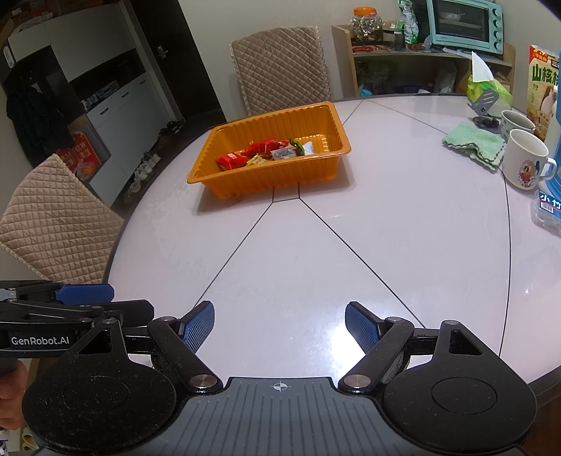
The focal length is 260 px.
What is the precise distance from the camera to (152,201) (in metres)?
0.549

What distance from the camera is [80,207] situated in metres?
0.822

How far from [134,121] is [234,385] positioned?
297.4 centimetres

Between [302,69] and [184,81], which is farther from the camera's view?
[184,81]

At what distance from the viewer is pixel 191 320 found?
0.101 m

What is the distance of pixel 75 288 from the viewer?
17.1cm

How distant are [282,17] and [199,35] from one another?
469 mm

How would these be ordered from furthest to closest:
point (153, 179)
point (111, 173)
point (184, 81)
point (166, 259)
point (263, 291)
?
point (184, 81) → point (111, 173) → point (153, 179) → point (166, 259) → point (263, 291)

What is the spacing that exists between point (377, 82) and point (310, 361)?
149.2 centimetres

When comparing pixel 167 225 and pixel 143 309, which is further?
pixel 167 225

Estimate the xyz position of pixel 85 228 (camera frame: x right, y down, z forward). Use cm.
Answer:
(-78.4, -5.7, 84.4)

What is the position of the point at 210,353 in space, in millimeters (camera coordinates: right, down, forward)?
(-86, 136, 295)

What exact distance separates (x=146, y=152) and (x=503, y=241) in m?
2.955

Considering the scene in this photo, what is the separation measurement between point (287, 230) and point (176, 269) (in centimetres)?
18.7

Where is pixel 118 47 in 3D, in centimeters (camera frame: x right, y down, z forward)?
(-173.8, -209.4, 180.8)

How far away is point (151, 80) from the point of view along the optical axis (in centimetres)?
242.5

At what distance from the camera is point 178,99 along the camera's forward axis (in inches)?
110.22

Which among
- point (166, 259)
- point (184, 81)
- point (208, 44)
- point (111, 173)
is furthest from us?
point (184, 81)

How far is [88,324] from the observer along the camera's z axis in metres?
0.113

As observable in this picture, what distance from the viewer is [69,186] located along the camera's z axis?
774 millimetres

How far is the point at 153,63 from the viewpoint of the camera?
2.335 metres

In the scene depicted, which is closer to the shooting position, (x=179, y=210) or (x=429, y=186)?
(x=429, y=186)

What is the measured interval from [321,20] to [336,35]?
0.177 meters
